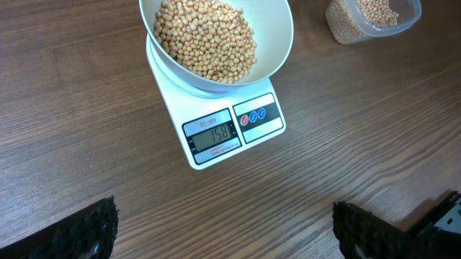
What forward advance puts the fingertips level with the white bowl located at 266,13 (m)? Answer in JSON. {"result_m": 0.261}
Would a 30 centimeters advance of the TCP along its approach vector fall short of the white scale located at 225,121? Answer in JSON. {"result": false}
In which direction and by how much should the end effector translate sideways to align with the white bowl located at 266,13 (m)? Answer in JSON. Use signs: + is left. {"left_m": -0.046}
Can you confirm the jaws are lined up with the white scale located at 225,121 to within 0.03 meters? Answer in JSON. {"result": false}
